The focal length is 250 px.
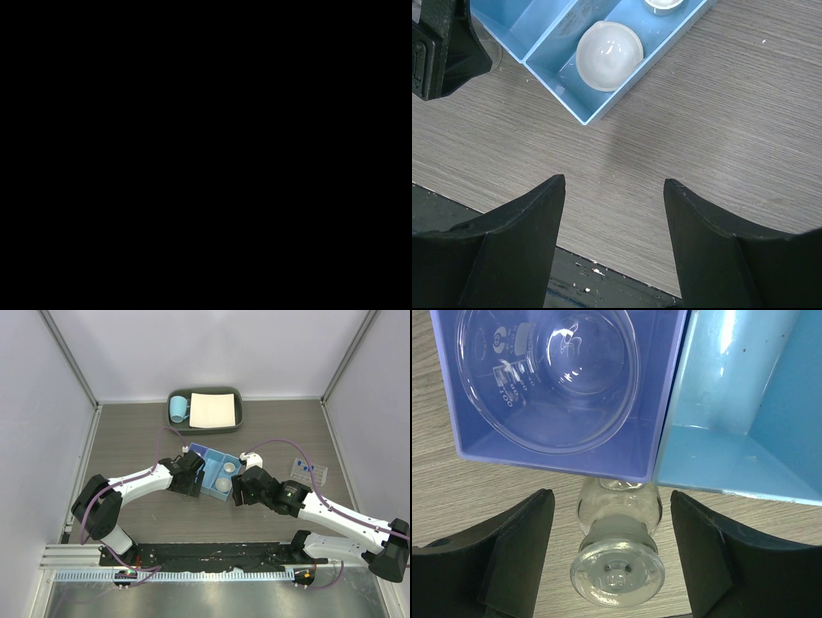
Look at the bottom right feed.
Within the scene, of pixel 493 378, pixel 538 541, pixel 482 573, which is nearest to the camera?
pixel 482 573

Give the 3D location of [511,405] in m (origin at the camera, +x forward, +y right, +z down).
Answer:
(0.101, -0.043, -0.024)

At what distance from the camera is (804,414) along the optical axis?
116mm

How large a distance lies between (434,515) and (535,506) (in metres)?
0.142

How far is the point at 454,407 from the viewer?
85 millimetres

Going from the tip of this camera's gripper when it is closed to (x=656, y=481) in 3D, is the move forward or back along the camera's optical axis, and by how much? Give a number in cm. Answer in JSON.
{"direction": "back", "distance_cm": 5.4}

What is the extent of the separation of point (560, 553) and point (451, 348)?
181mm

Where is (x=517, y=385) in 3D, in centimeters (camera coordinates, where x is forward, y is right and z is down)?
(11.0, -4.4, -3.5)

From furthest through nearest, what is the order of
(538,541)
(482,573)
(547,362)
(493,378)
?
(547,362) > (538,541) > (493,378) > (482,573)

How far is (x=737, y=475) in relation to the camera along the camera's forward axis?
0.107 m

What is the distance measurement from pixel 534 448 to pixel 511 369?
41 millimetres

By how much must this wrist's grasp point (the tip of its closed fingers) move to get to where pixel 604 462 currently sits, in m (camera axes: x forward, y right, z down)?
(-0.053, -0.002, -0.019)

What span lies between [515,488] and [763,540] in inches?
6.47

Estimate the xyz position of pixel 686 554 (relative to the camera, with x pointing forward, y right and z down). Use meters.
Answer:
(0.117, 0.032, 0.041)

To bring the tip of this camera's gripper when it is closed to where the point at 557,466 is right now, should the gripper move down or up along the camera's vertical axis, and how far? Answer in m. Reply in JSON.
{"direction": "up", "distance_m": 0.018}

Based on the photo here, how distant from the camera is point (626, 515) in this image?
0.350ft

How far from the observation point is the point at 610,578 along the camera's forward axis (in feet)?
0.323

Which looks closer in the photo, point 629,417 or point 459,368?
point 459,368

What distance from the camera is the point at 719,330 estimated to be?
0.133m

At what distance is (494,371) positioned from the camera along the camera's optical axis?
0.093 metres

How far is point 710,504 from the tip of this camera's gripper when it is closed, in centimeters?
8.5

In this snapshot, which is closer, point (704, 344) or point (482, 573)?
point (482, 573)

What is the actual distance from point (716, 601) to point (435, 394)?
0.186 metres

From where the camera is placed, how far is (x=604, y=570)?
0.096 metres

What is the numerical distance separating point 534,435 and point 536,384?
47 millimetres

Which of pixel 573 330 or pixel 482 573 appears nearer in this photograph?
pixel 482 573

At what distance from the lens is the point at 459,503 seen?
7.65 inches
